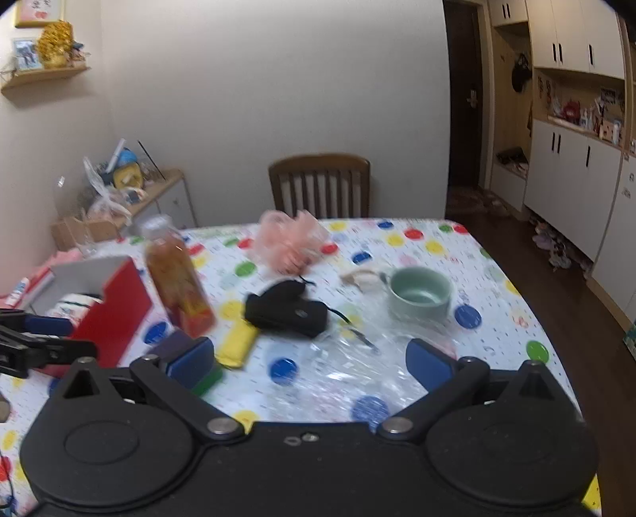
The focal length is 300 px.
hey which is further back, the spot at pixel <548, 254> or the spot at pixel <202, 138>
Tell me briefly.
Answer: Probably the spot at pixel <548, 254>.
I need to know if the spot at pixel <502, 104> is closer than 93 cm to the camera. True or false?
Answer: False.
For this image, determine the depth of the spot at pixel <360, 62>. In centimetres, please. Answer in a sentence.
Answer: It's roughly 100.0 cm from the lens.
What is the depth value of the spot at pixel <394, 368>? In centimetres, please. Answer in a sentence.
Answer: The depth is 34.1 cm.
